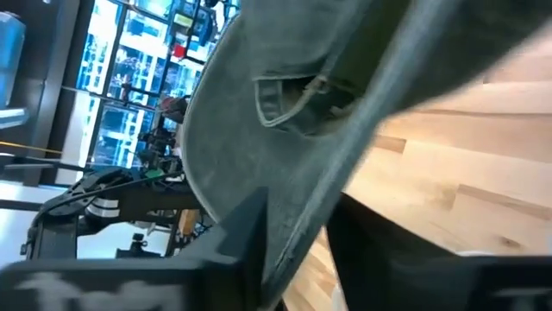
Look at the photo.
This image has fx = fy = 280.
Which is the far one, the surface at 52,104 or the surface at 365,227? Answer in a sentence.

The surface at 52,104 lies farther out.

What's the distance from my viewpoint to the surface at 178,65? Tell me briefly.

4.21 meters from the camera.

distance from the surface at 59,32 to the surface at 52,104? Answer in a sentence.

It's about 0.97 meters.

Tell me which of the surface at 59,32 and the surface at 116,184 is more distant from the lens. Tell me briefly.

The surface at 59,32.

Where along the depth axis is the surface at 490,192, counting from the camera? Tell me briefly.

Looks like 0.33 meters.

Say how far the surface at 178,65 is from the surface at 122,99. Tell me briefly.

Just about 0.95 meters.

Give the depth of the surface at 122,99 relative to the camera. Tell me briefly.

About 4.03 meters.

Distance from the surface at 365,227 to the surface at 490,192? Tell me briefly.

Just about 0.34 meters.

